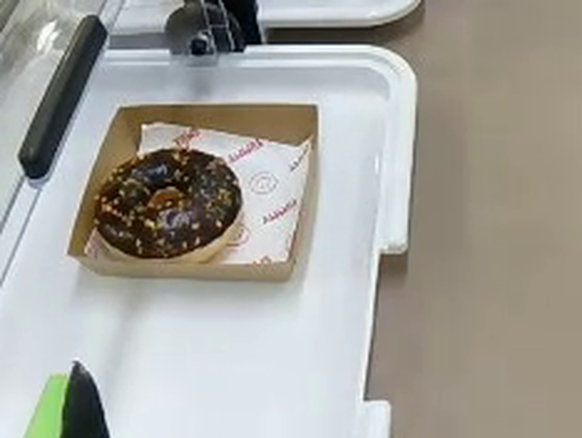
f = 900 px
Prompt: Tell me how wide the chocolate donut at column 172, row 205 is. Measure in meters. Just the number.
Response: 0.090

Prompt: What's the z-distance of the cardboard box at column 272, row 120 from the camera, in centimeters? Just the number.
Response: 60.4

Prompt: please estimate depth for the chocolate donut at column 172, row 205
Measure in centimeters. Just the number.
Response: 55.3

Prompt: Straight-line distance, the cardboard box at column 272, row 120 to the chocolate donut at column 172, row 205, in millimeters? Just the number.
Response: 95

